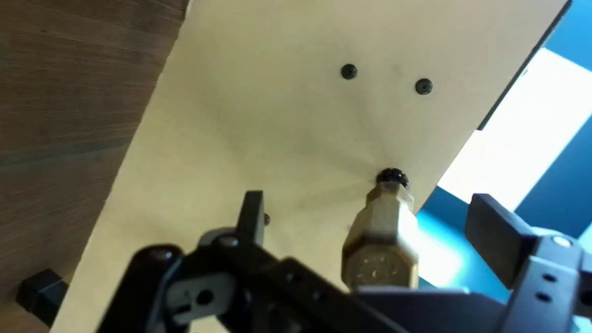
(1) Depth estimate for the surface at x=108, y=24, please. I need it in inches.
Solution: 42.3 inches.
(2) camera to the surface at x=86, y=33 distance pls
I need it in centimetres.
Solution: 103.0 centimetres.
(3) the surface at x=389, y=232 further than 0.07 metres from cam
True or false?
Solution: True.
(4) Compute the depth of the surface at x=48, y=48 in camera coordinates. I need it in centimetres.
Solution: 96.3 centimetres.
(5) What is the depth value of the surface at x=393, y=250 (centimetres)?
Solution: 16.1 centimetres.
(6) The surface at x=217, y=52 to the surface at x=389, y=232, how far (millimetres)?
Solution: 282 millimetres.
